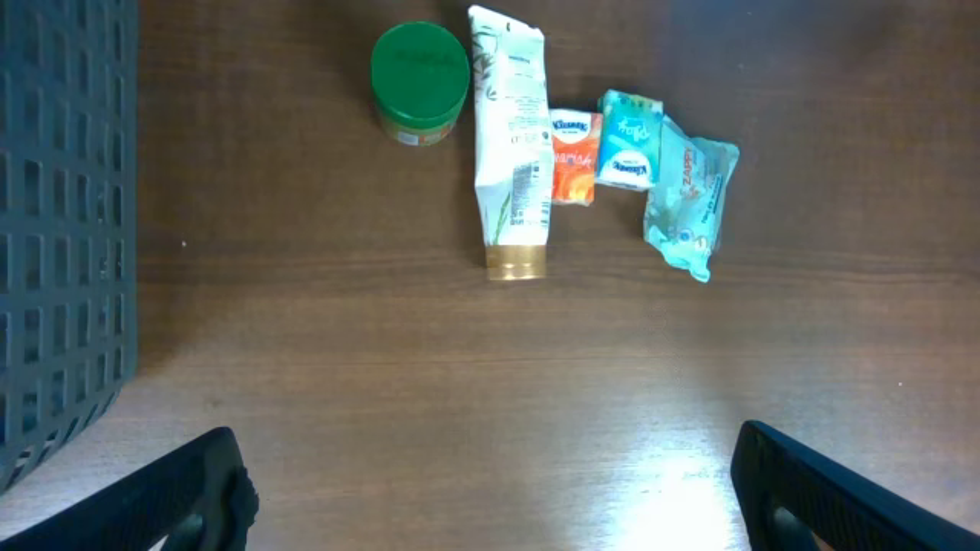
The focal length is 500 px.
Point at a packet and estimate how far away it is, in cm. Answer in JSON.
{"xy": [685, 199], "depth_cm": 41.1}
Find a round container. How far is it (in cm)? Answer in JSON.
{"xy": [420, 63], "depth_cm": 32.8}
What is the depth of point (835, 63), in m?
0.473
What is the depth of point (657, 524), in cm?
45.8
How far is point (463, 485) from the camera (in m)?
0.428
